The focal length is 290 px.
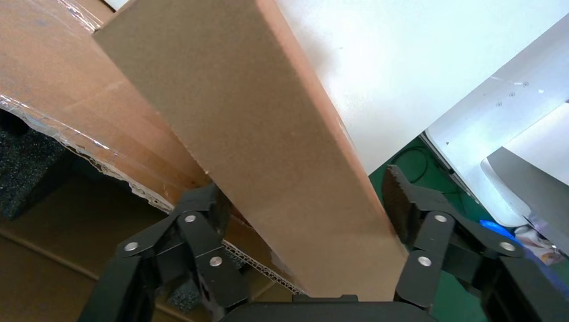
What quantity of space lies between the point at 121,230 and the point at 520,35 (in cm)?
60.6

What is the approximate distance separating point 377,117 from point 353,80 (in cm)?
6.6

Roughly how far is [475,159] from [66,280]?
1.02 m

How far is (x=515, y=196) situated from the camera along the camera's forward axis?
0.74m

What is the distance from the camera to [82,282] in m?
0.39

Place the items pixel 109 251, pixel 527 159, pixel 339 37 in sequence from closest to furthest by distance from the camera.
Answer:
pixel 339 37 < pixel 109 251 < pixel 527 159

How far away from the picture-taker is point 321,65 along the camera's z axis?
13.78 inches

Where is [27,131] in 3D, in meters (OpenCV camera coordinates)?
(-0.269, -0.035, 0.302)

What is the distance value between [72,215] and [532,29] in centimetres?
65.0

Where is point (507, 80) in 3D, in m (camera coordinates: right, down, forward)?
(0.589, -0.222, 0.766)

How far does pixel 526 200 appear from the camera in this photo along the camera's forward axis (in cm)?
71.2

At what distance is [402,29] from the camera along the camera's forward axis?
33.7cm

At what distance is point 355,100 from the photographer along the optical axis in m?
0.38

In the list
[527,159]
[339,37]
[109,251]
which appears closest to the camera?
[339,37]

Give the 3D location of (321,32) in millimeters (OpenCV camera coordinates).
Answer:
(42, -150, 330)

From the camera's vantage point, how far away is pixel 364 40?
340mm

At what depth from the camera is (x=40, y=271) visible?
360 millimetres

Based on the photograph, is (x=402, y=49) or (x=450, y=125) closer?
(x=402, y=49)

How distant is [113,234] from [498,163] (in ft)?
3.09

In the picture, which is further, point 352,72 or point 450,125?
point 450,125

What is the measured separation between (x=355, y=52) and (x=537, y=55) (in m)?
0.69

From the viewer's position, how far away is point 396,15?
0.33 meters
